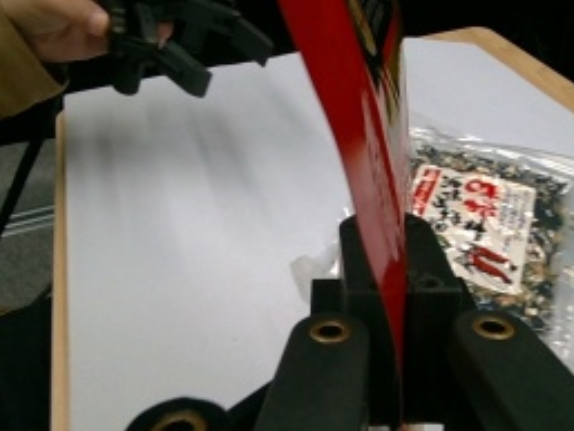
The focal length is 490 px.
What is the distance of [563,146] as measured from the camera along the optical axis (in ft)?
1.462

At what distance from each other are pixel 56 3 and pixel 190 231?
7.78 inches

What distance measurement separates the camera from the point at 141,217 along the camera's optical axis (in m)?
0.421

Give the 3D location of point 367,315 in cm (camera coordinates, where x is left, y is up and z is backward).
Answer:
(-1.3, -1.6, -7.6)

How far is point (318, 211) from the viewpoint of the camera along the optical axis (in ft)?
1.341

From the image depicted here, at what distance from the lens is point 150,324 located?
0.342m

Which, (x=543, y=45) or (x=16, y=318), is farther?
(x=543, y=45)

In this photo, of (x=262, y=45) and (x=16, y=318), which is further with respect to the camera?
(x=16, y=318)

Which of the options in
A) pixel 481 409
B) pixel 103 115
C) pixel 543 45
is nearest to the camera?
pixel 481 409

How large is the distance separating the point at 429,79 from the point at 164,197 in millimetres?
332

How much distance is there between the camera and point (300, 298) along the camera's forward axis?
344 mm

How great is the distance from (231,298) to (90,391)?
10.3 cm

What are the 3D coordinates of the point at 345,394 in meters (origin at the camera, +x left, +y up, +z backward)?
(-0.007, -0.022, -0.058)

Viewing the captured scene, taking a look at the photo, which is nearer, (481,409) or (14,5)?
(481,409)

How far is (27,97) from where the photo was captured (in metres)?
0.439

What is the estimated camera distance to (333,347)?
0.221 ft

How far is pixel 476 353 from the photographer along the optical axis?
0.063m

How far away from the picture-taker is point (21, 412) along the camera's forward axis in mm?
402

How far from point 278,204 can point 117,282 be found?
0.139 meters

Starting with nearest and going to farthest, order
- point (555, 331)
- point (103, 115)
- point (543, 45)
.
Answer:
point (555, 331), point (103, 115), point (543, 45)

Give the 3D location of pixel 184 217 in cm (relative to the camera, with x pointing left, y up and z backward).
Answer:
(8.4, -0.2, -41.6)

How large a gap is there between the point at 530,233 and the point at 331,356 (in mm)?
337
